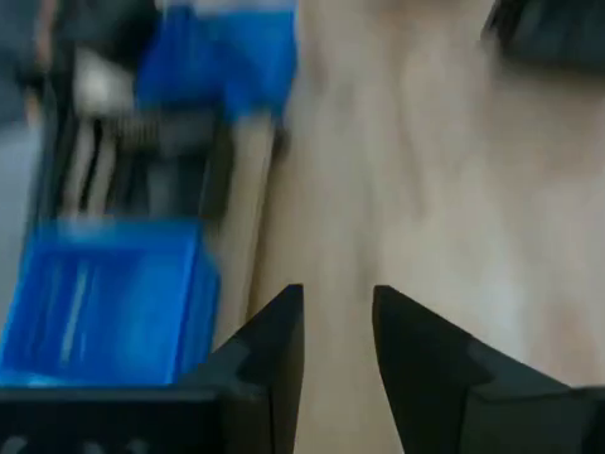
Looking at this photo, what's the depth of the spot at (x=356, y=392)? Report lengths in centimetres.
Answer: 31.6 centimetres.
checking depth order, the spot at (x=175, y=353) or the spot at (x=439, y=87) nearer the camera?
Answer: The spot at (x=175, y=353).
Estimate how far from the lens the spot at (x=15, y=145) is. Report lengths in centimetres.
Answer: 183.4 centimetres.
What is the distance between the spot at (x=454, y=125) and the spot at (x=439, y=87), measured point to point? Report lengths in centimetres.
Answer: 4.1 centimetres.
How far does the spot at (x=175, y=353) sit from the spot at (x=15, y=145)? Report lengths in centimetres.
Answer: 204.7 centimetres.
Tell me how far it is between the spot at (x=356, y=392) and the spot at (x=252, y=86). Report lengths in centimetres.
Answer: 28.6 centimetres.
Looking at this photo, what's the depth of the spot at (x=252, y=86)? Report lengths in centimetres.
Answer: 38.7 centimetres.
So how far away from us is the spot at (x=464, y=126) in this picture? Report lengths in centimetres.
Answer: 34.9 centimetres.
